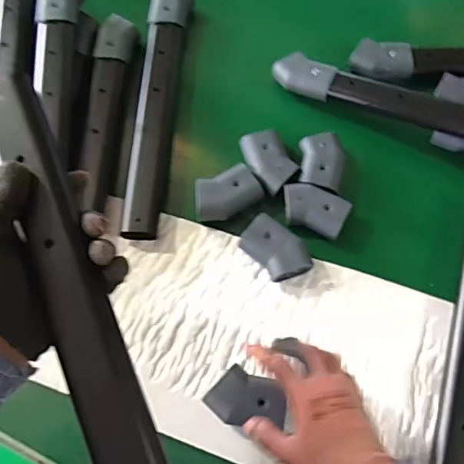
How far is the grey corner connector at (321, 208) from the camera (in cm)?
58.0
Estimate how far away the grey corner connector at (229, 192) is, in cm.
59.0
